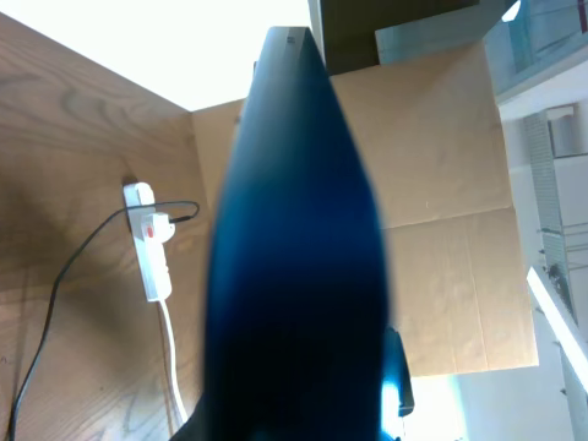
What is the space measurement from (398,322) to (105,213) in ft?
2.477

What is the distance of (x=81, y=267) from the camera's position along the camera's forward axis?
0.520m

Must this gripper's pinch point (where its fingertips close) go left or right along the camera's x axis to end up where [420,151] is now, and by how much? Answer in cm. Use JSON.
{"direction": "right", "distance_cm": 31.3}

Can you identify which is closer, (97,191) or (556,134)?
(97,191)

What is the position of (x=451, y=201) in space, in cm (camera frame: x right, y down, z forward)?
(38.4, -4.6, 98.7)

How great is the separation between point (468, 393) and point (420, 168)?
3190 millimetres

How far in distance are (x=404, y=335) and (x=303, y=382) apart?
1.055 m

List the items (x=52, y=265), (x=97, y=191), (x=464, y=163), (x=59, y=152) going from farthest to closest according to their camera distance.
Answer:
1. (x=464, y=163)
2. (x=97, y=191)
3. (x=59, y=152)
4. (x=52, y=265)

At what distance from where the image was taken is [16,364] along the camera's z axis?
0.392 m

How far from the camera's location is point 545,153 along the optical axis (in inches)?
117.86

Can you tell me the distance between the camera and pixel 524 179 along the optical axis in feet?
10.544

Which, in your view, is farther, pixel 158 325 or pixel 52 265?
pixel 158 325

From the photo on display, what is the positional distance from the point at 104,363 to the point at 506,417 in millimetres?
3864

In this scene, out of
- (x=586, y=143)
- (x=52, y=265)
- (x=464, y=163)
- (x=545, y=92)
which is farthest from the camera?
(x=586, y=143)

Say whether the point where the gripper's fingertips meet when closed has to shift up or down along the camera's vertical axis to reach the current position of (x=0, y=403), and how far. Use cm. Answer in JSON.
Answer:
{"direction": "down", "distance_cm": 14.1}

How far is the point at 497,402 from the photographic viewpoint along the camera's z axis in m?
3.437

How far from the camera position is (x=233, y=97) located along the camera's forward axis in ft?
3.438

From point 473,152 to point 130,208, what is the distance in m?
0.783

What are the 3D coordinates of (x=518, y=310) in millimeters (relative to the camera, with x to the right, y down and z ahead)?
(557, 224, 1003)

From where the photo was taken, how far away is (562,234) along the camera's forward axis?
115.99 inches

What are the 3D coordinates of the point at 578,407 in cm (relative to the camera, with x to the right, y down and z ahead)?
(229.1, 150.6, 326.2)

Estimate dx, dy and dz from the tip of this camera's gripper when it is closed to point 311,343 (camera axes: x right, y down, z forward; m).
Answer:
(0.007, -0.017, -0.040)

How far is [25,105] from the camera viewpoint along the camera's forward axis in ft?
1.530

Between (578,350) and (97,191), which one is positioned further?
(578,350)

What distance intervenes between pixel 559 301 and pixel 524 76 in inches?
61.48

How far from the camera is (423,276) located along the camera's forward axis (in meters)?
1.014

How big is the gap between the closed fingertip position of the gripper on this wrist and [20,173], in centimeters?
47.3
